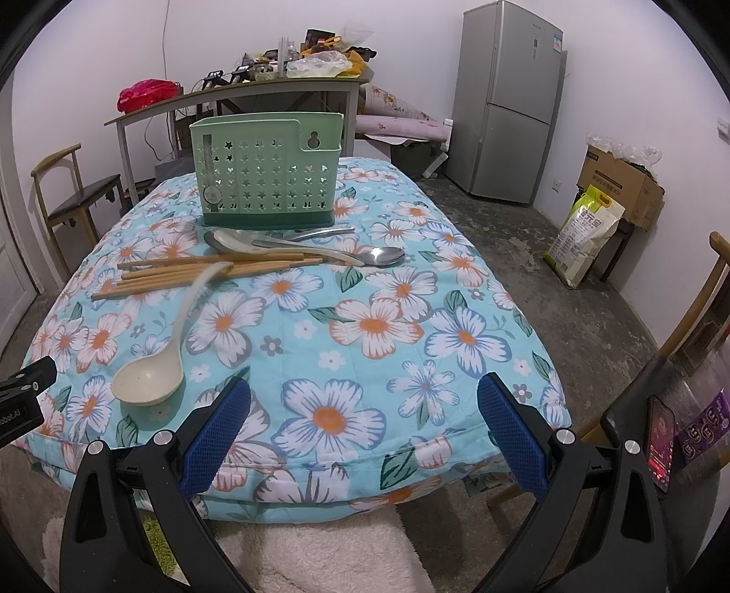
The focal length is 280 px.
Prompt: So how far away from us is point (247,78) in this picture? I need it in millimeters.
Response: 1040 mm

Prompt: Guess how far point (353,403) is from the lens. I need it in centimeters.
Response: 17.2 cm

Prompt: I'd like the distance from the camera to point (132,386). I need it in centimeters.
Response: 13.8 cm

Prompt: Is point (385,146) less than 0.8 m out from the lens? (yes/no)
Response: No

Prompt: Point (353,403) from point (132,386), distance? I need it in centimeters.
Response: 15.5 cm

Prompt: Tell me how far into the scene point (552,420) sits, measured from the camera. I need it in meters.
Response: 0.163 m

